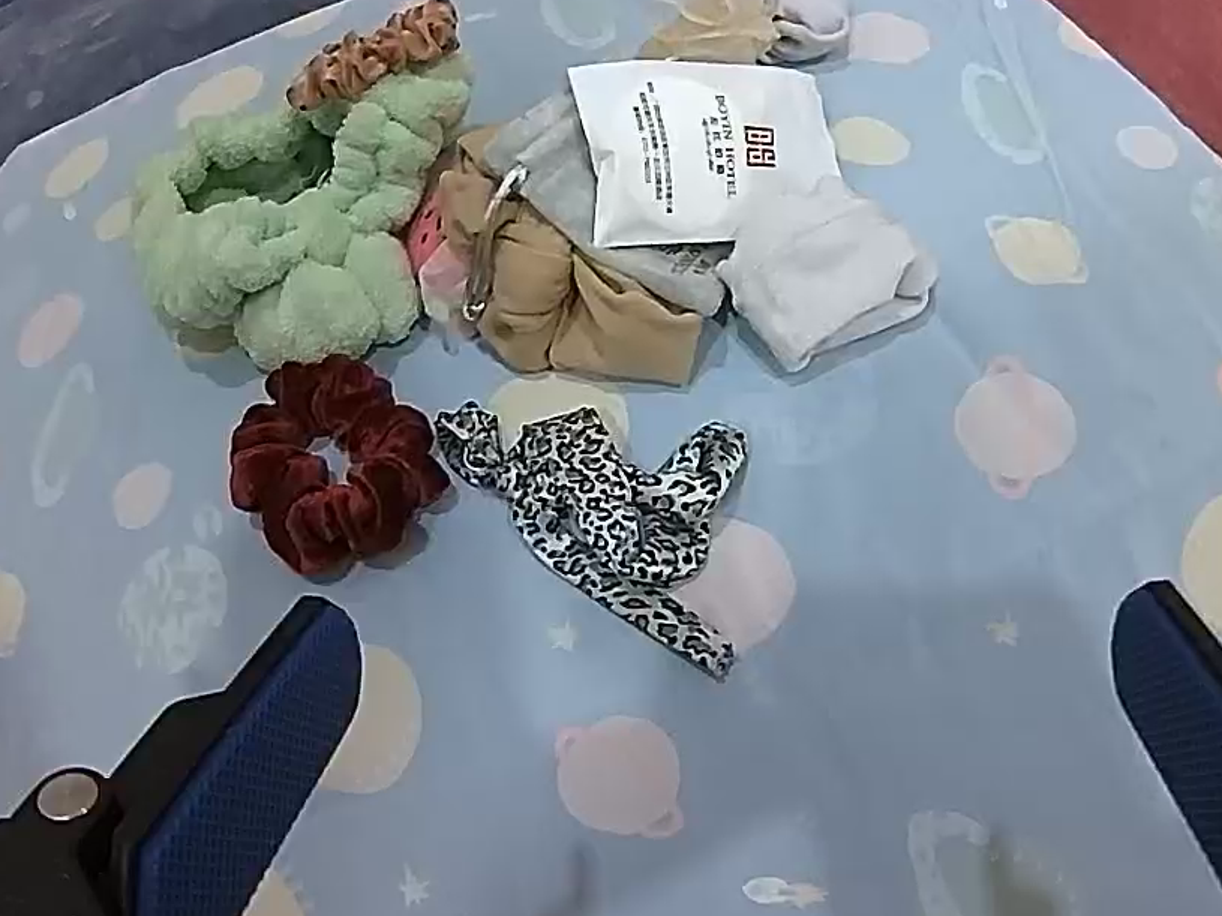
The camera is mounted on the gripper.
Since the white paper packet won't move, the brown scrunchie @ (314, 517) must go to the right in the image to meet it.
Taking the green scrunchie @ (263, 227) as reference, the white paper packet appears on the right side in the photo.
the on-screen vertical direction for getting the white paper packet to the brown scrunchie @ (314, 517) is down
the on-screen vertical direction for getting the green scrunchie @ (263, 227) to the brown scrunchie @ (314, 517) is down
